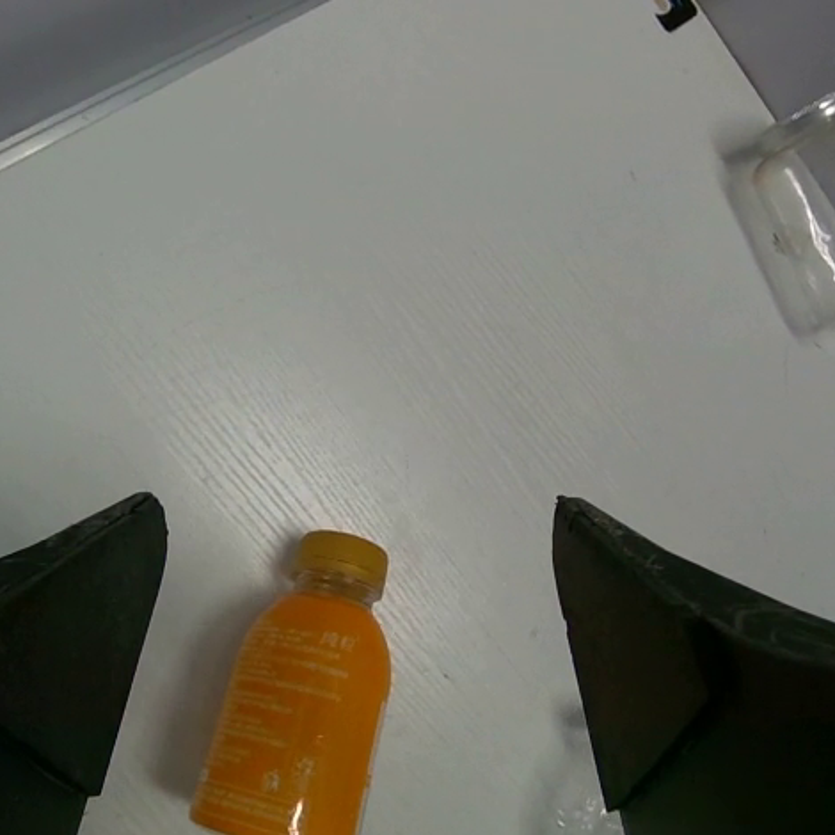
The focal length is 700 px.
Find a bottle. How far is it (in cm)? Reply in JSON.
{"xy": [285, 777], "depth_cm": 23.7}
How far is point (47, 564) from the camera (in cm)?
10.2
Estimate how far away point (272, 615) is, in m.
0.273
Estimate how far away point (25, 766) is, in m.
0.092
